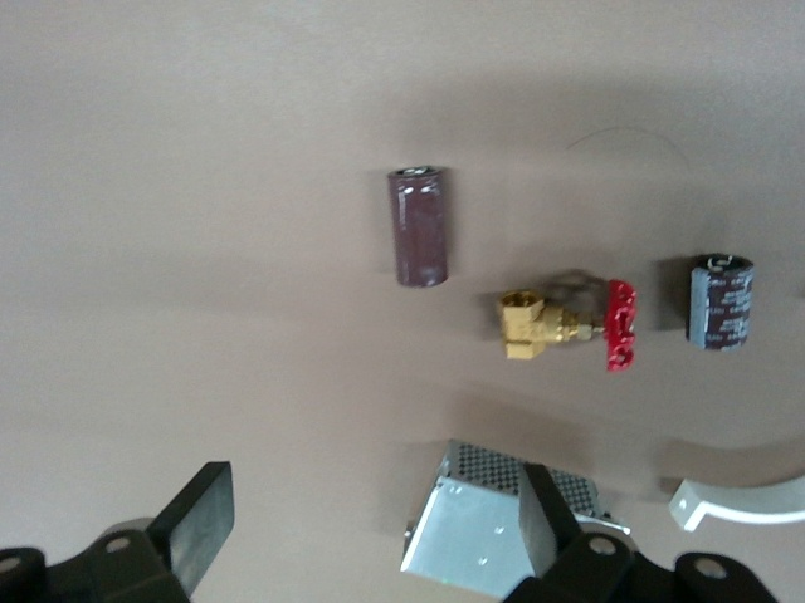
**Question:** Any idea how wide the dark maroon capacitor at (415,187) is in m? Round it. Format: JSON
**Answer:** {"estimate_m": 0.03}

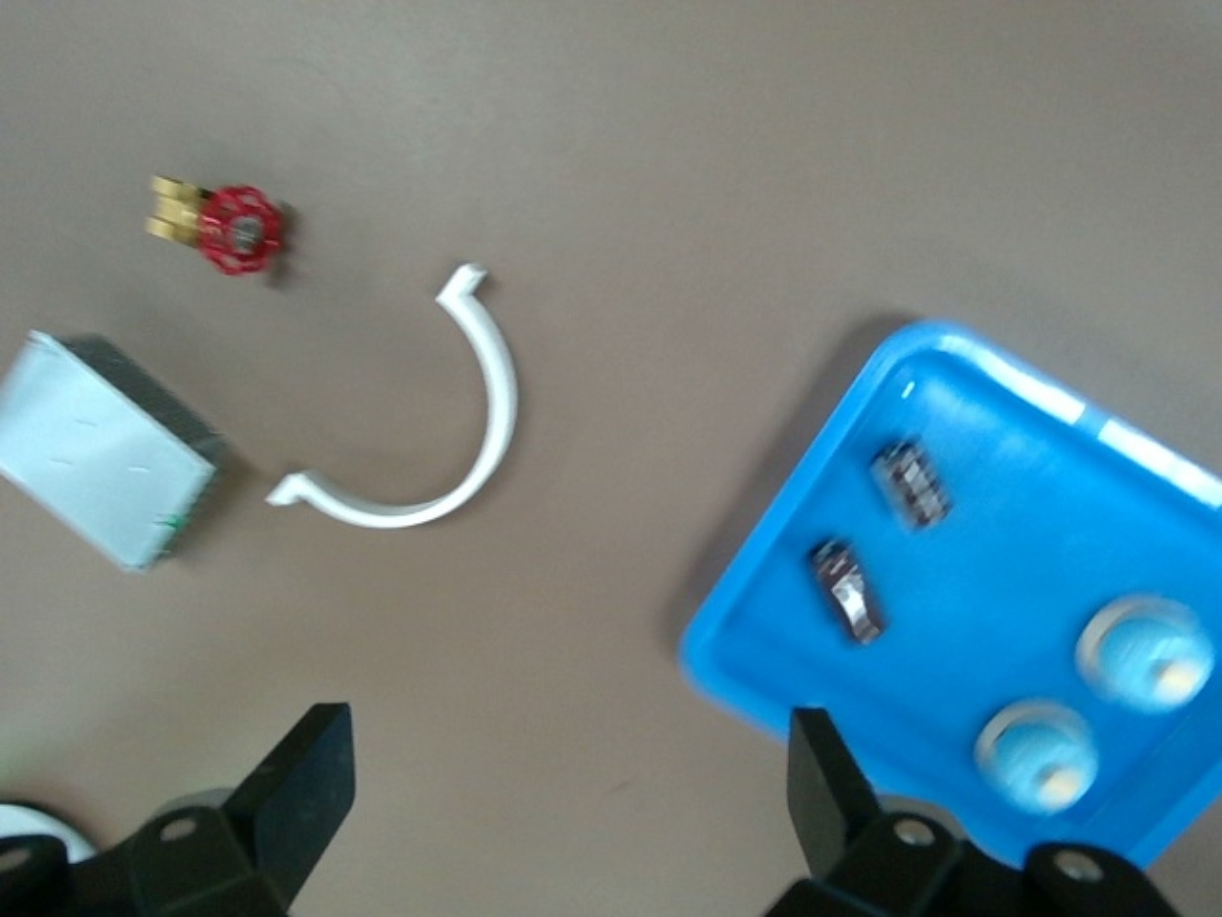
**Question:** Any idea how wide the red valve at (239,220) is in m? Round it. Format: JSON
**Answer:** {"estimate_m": 0.05}

